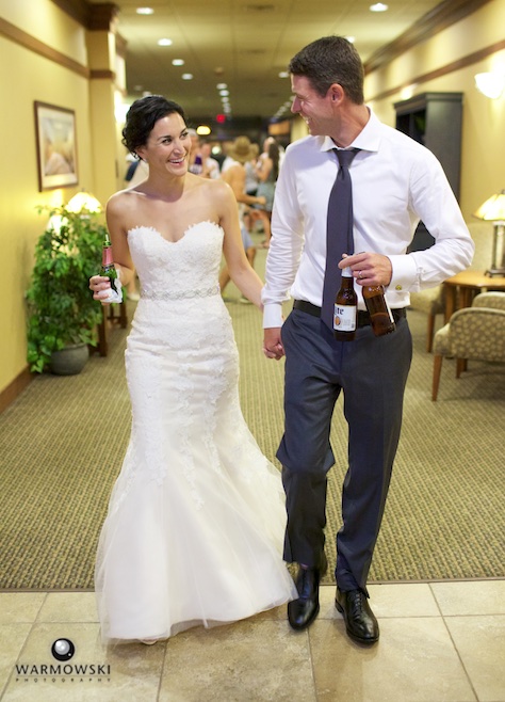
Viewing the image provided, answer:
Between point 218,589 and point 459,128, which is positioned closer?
point 218,589

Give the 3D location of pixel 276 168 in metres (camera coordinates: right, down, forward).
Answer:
(0.43, -3.28, 14.91)

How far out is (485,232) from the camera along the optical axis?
7176 mm

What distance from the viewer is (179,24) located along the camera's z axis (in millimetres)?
11070

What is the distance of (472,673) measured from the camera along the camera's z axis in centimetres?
258

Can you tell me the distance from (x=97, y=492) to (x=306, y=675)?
72.8 inches

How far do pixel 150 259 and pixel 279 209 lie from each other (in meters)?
0.53

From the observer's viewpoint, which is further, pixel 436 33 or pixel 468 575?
pixel 436 33

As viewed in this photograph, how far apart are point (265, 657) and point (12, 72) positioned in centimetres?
500

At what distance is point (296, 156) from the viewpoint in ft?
8.53

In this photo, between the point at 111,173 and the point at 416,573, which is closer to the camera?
the point at 416,573

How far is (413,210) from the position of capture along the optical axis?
248cm

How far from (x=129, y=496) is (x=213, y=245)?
0.94 metres

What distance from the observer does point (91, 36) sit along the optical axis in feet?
32.1

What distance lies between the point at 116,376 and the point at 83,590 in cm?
345

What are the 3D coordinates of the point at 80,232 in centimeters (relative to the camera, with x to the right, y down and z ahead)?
(-133, -92, 643)

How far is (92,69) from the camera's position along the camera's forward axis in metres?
9.75

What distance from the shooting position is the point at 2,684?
2557 mm

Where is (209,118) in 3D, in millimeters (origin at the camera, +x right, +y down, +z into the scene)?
(-1767, -9490, 34000)

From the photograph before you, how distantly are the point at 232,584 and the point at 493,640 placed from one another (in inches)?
35.0

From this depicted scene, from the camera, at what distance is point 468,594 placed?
3.07 metres

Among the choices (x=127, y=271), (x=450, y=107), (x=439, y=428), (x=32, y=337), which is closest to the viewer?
(x=127, y=271)

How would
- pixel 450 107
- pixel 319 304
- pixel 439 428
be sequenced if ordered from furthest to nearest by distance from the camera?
pixel 450 107
pixel 439 428
pixel 319 304
